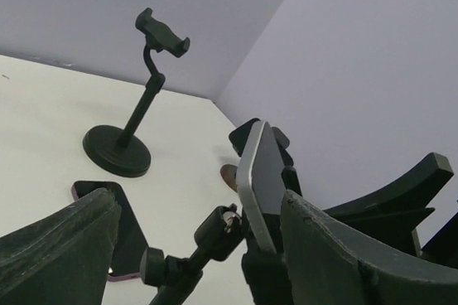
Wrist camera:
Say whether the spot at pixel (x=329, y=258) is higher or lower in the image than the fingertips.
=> Lower.
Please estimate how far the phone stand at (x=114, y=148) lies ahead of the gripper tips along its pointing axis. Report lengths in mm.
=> ~277 mm.
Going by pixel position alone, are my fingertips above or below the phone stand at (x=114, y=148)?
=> Below.
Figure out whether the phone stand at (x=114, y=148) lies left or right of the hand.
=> Left.
